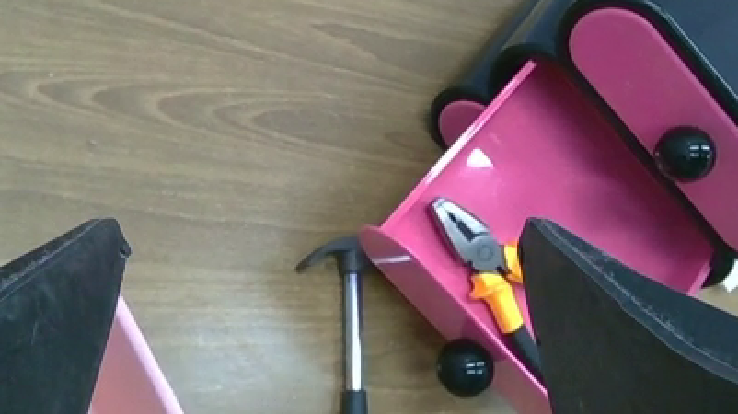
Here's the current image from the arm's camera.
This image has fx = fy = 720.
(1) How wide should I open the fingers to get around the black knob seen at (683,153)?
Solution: 0.029 metres
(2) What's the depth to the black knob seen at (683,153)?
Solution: 0.375 metres
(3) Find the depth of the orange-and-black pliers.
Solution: 0.404 metres
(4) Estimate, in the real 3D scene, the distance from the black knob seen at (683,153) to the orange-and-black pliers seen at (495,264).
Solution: 0.115 metres
